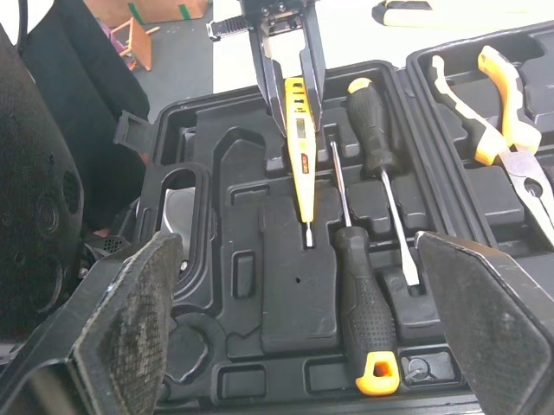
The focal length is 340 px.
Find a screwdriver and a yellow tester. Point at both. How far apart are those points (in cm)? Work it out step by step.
Screwdriver: pixel (366, 110), depth ≈ 22.7 cm
Yellow tester: pixel (300, 130), depth ≈ 22.4 cm
Offset across the image ≈ 4.7 cm
Depth offset = 22.7 - 22.4 = 0.3 cm
Total distance = √(offset across the image² + depth offset²) = √(4.7² + 0.3²) = 4.7 cm
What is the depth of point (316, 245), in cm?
19.2
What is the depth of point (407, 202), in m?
0.191
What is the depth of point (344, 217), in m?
0.198
